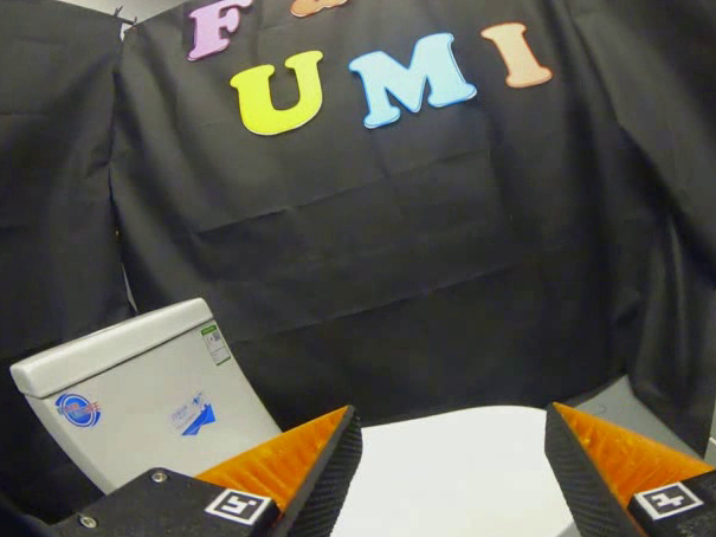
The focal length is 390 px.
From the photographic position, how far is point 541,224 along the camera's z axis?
3.673 ft

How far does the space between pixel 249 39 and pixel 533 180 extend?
1.25 metres

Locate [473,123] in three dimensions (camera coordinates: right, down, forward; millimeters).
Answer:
(356, -543, 1137)

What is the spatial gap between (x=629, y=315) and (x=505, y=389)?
0.52 m

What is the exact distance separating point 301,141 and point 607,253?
1112 millimetres

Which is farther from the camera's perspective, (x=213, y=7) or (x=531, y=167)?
(x=213, y=7)

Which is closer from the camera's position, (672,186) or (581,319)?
(672,186)

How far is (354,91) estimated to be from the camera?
3.919 feet

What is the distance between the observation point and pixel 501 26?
1109 mm

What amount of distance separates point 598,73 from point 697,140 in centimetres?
54.3

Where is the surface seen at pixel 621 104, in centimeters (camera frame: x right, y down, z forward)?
(75.8, -57.3, 86.2)

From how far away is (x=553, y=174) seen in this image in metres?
1.10

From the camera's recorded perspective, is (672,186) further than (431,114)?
No

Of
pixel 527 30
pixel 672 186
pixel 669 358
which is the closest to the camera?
pixel 672 186

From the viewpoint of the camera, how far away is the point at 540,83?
3.595 feet

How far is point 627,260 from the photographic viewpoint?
1036mm

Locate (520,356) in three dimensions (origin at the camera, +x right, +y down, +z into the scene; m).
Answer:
(0.513, 0.339, 1.155)

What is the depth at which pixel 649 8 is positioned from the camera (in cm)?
60.5

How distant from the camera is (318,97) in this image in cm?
120.8

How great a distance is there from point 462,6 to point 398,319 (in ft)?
4.52

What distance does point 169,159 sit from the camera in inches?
47.23

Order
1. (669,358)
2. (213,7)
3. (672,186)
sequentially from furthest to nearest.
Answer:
(213,7)
(669,358)
(672,186)

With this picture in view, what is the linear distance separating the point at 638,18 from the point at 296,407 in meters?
1.78
